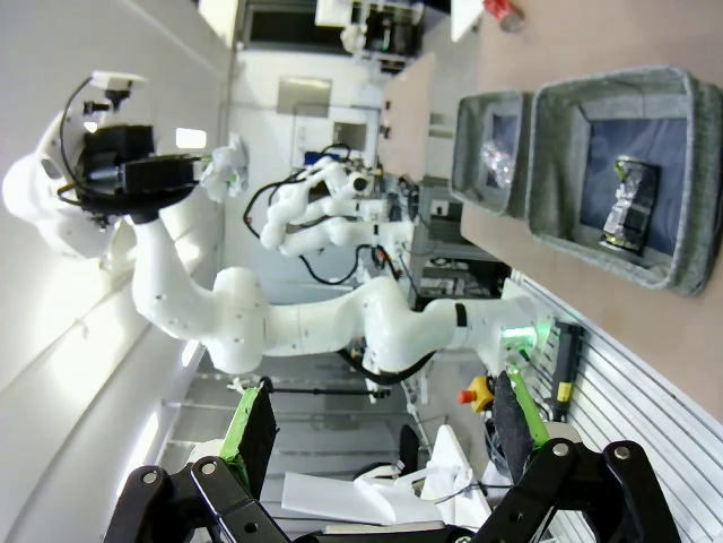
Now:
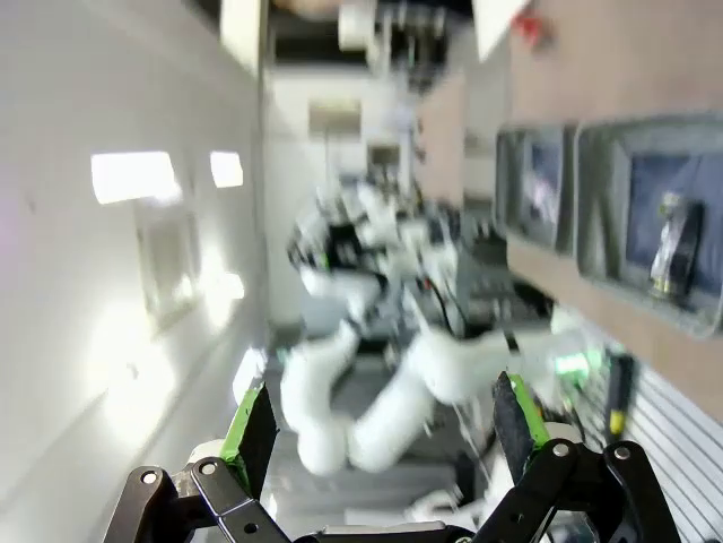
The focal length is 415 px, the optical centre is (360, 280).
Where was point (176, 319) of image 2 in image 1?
[130, 278]
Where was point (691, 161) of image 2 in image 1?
[650, 126]
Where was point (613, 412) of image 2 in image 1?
[562, 383]
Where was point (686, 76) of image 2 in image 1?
[650, 47]
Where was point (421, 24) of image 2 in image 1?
[400, 5]
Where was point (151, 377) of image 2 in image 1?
[101, 338]
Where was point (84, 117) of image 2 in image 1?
[55, 69]
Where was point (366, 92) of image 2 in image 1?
[338, 72]
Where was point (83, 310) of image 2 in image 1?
[37, 264]
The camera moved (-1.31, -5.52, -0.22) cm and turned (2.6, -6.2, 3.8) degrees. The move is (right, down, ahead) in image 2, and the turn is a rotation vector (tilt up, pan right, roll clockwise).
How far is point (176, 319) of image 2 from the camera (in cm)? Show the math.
Same point in image 1: (130, 278)
Lens distortion: too large to triangulate
Depth by eye ≈ 294.1 cm
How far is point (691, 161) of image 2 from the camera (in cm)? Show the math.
Same point in image 1: (650, 126)
Lens distortion: too large to triangulate
Depth by eye ≈ 36.4 cm
